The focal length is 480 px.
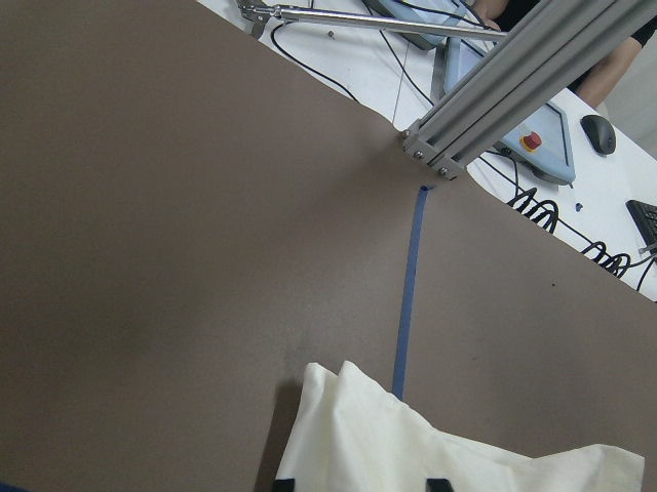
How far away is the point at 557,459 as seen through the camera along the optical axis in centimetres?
39.5

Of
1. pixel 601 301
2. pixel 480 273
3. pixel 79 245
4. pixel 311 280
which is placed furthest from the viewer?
pixel 601 301

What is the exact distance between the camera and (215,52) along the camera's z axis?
41.4cm

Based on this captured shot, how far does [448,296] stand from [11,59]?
37.3cm

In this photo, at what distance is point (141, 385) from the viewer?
0.857 ft

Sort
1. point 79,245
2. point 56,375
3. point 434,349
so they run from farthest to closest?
point 434,349 > point 79,245 > point 56,375

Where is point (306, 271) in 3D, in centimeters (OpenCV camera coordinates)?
(-1.7, 1.7, 35.6)

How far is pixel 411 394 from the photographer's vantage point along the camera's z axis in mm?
353

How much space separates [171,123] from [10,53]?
0.108 m

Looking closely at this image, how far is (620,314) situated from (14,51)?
2.128 ft

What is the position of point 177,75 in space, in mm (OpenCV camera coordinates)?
(-121, -138, 379)

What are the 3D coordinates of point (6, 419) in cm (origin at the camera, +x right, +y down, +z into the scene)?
(-15.2, 8.1, 22.4)

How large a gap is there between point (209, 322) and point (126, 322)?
0.049 m

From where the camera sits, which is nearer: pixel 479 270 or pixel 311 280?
pixel 311 280

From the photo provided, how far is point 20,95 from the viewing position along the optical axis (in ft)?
0.993

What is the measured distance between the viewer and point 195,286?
0.305m

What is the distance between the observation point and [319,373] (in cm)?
31.7

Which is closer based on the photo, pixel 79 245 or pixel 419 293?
pixel 79 245

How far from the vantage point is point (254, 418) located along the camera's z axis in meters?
0.284

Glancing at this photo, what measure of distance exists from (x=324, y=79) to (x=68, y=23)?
1.209 feet

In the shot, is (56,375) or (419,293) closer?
(56,375)

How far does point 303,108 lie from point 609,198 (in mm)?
813

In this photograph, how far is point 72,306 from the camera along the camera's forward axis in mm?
262
